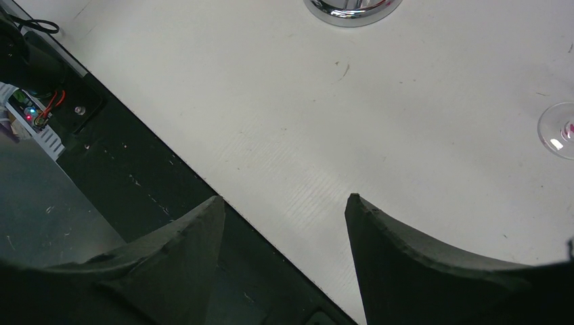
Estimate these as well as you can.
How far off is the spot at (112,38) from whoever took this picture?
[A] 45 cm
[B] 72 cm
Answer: A
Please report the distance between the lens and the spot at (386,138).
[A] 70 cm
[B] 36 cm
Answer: B
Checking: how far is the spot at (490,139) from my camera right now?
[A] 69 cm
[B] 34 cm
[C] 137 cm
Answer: B
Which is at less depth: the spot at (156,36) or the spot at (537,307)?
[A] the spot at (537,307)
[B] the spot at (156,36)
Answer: A
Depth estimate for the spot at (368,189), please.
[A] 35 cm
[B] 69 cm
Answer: A
